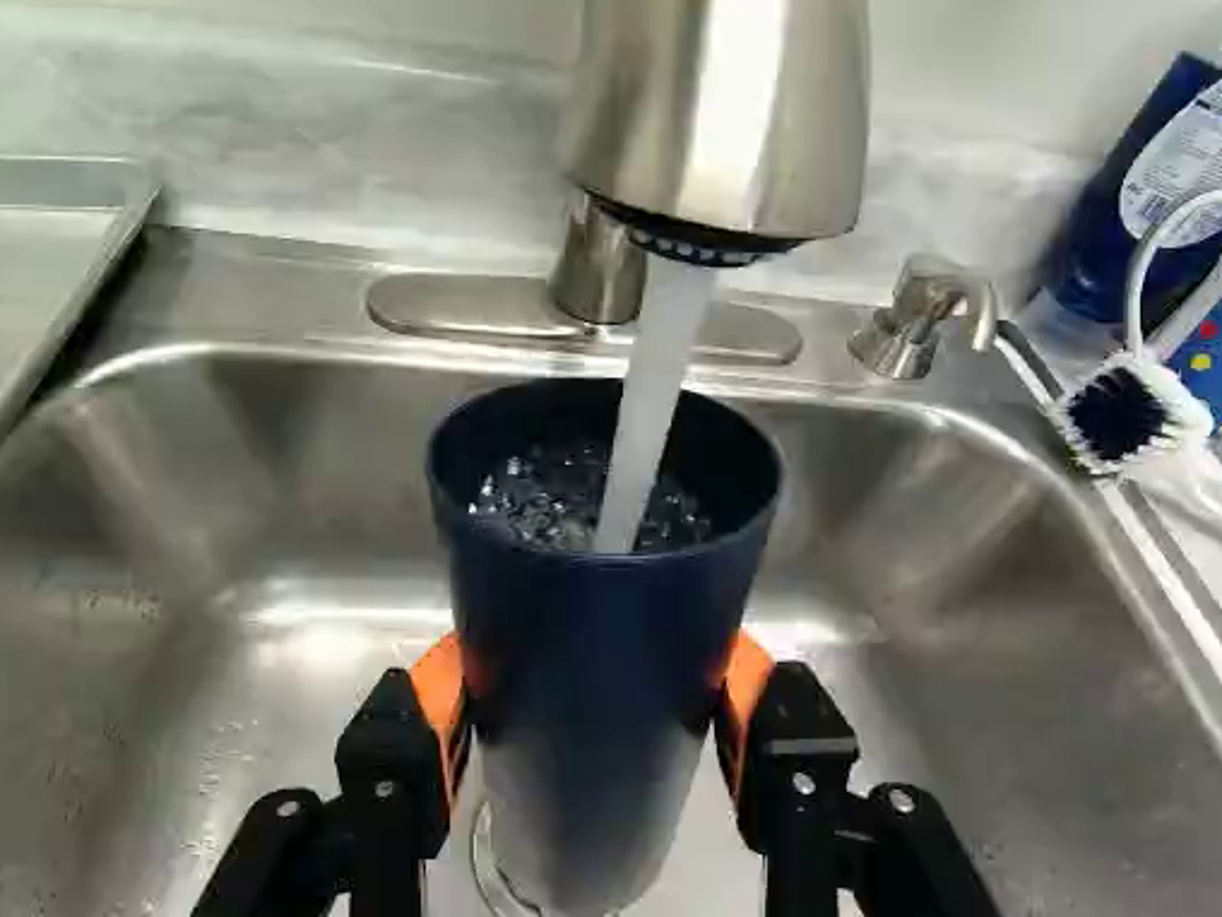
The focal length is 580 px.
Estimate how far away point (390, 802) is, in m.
0.119
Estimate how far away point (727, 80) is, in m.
0.081
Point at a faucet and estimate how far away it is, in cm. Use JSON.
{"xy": [718, 116], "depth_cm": 8.1}
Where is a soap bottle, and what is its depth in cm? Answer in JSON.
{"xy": [1203, 104], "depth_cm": 29.4}
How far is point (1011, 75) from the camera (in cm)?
34.1
